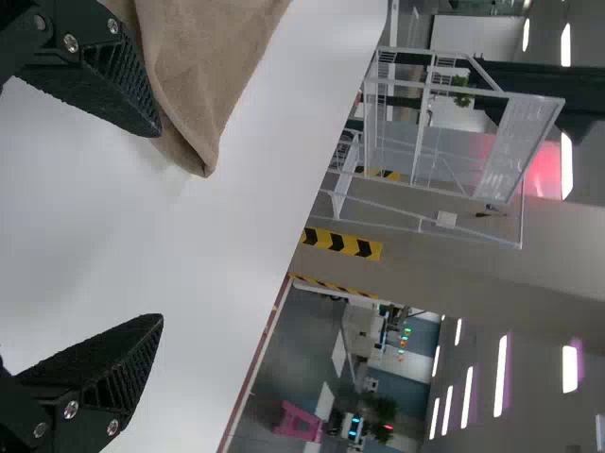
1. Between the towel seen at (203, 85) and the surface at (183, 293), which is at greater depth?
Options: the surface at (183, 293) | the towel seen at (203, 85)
the surface at (183, 293)
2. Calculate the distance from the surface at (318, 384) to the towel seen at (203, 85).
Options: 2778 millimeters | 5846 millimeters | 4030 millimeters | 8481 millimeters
5846 millimeters
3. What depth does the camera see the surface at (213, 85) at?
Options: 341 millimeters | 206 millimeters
341 millimeters
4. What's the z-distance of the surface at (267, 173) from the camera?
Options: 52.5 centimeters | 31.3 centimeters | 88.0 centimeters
52.5 centimeters
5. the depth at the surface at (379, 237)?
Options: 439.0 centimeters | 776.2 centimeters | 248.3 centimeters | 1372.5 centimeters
248.3 centimeters
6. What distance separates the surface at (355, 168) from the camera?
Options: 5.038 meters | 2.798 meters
2.798 meters
